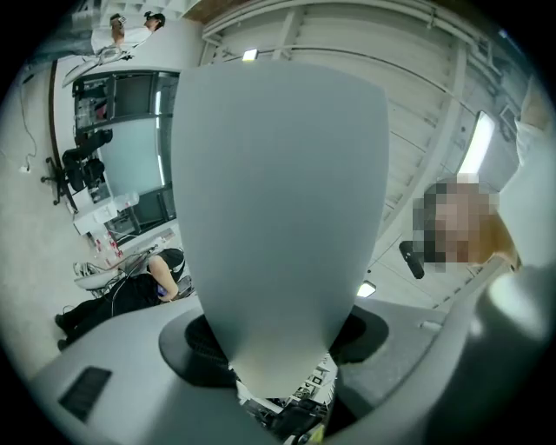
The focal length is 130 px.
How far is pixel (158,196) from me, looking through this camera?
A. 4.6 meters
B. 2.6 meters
B
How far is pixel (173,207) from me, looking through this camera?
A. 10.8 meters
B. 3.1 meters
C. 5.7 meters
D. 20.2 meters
B
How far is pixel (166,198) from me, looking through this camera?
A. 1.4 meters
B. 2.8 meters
B
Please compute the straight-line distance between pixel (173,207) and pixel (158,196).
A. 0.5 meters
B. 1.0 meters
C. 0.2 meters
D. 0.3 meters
A
